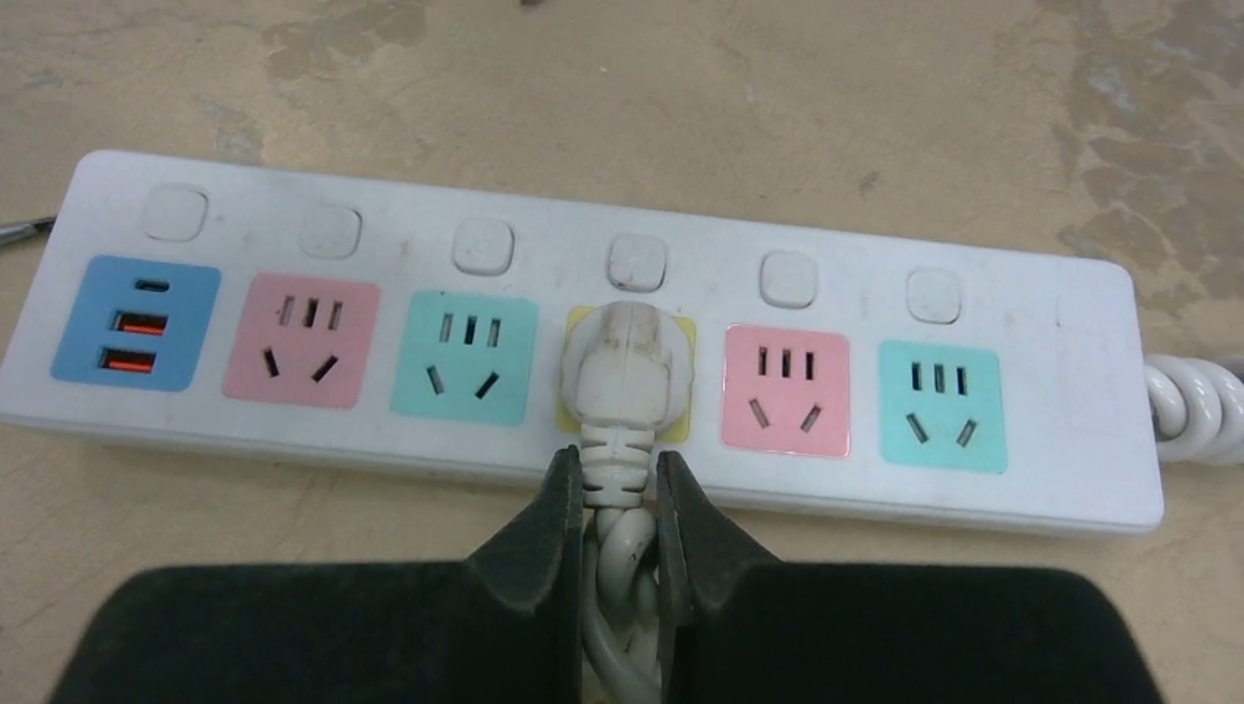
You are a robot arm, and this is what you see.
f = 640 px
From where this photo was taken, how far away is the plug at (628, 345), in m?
0.141 m.
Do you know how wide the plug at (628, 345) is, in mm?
27 mm.
